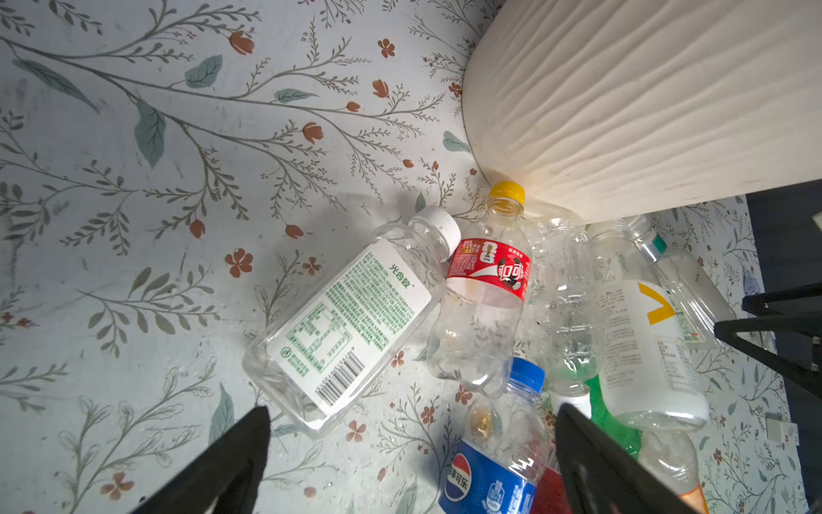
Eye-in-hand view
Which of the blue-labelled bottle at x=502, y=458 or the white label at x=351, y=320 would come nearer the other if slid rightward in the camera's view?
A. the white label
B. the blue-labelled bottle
A

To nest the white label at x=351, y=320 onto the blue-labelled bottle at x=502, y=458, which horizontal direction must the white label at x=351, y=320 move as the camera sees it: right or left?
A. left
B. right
B

